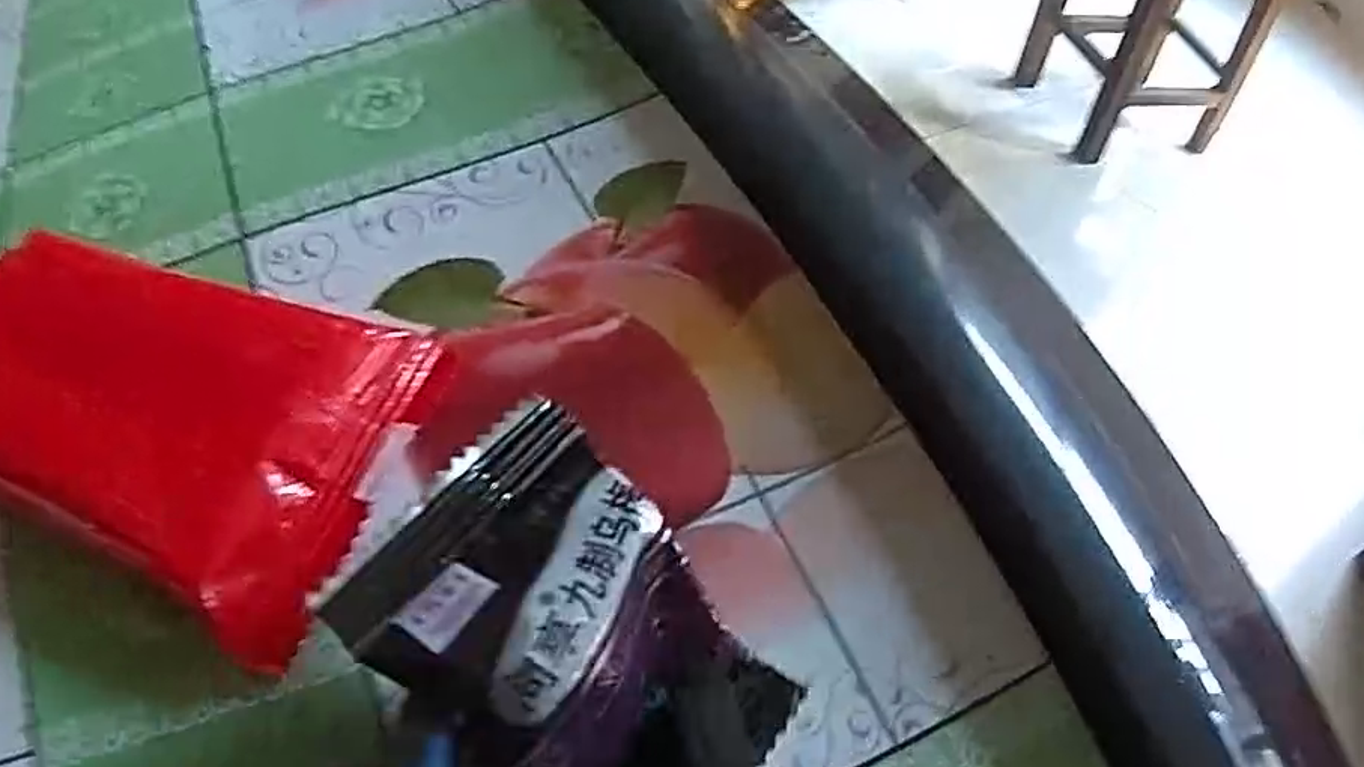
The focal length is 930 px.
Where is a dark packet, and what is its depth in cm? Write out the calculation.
Position in the image: (533, 600)
Opposite edges: (476, 763), (689, 568)
Size in pixels = sqrt((689 - 476)^2 + (763 - 568)^2) = 289 px
Real size: about 3.6 cm
Depth = focal length * real size / size in pixels = 930 * 3.6 / 289 = 11.6 cm
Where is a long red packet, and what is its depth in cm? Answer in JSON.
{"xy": [206, 430], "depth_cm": 14.1}
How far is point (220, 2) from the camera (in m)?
0.235
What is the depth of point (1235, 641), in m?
0.128
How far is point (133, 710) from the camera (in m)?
0.132
